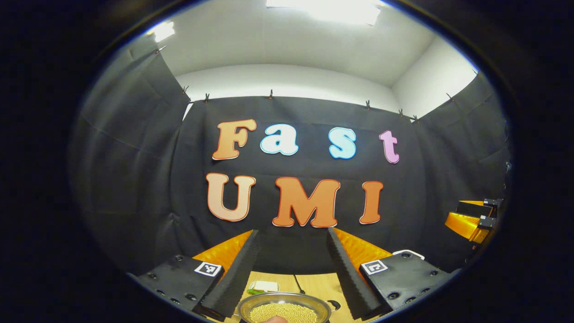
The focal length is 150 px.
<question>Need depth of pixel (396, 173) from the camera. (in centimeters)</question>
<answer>73.8 cm</answer>
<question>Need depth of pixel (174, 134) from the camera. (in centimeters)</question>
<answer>79.0 cm</answer>
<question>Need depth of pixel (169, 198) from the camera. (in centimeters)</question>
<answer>62.0 cm</answer>
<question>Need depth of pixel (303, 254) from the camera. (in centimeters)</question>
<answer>61.7 cm</answer>
